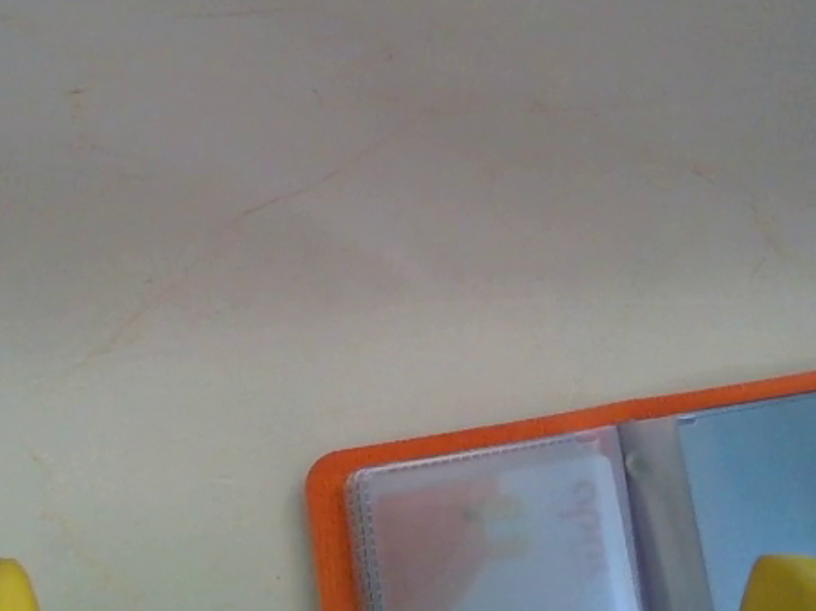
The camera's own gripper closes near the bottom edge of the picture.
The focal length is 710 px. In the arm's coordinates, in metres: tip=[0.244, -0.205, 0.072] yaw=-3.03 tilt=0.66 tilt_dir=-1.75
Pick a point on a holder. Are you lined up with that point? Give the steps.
Holder: pixel (324, 511)
Where the gripper would land if lowered straight down: (331, 548)
Gap right in the picture ≈ -0.001 m
Gap up in the picture ≈ 0.007 m
Picture right, in the arm's axes = (cos(yaw), sin(yaw)) = (cos(-3.03), sin(-3.03)) = (-0.994, -0.111)
Picture up, in the arm's axes = (-sin(yaw), cos(yaw)) = (0.111, -0.994)
Move = gap right * picture right + gap up * picture up = -0.001 * (-0.994, -0.111) + 0.007 * (0.111, -0.994) = (0.002, -0.007) m
Goal = tip + move = (0.244, -0.205) + (0.002, -0.007) = (0.246, -0.212) m
Length of the move = sqrt(0.002^2 + (-0.007)^2) = 0.007 m
Lined up (within 0.02 m)? 0.007 < 0.02, so yes
